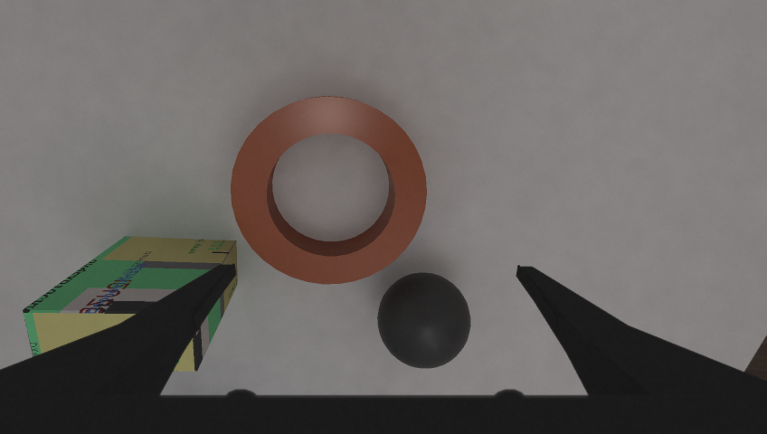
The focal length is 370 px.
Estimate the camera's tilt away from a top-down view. ~20°
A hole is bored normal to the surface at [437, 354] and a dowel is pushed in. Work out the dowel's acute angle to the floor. ~80°
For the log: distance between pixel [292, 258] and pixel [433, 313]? ~3.6 inches
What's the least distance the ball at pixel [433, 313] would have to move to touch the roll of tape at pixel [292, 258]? ~0.5 inches
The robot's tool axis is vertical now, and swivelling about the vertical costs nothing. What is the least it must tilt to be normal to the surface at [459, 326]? ~37°
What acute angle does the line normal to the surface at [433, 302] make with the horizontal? ~39°
